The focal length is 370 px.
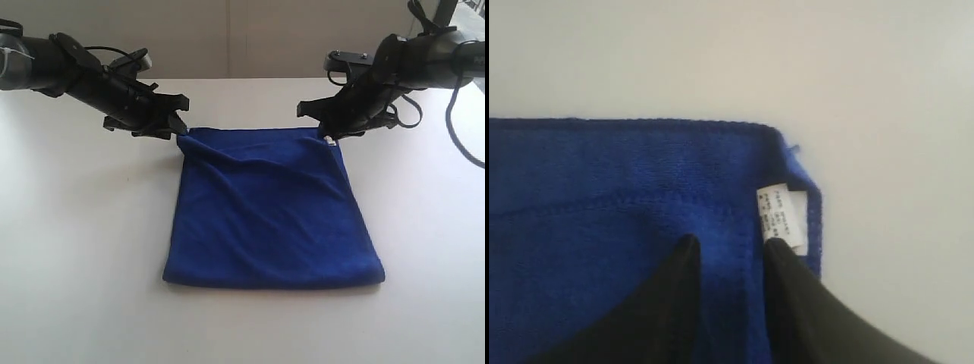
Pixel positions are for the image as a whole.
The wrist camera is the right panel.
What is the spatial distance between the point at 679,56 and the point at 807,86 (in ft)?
0.199

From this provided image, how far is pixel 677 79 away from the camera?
172 mm

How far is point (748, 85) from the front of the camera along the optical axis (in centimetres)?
16.5

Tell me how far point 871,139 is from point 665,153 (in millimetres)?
84

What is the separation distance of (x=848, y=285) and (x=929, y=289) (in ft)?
0.093

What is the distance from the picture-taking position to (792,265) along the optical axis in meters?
0.096

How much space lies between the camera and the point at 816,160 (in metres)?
0.154

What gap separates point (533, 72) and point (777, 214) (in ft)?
0.456

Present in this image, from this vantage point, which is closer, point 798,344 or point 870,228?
point 798,344

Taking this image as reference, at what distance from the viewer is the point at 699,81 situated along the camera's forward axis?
0.557 feet

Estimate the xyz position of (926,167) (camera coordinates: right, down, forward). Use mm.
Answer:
(76, 0, 146)

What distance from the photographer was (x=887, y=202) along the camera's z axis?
0.479 ft

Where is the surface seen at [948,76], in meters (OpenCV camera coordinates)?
(0.087, -0.036, 0.150)

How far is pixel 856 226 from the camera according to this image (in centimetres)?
14.7

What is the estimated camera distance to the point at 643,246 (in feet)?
0.489

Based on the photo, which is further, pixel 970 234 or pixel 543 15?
pixel 543 15

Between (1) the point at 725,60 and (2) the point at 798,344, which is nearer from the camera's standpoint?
(2) the point at 798,344
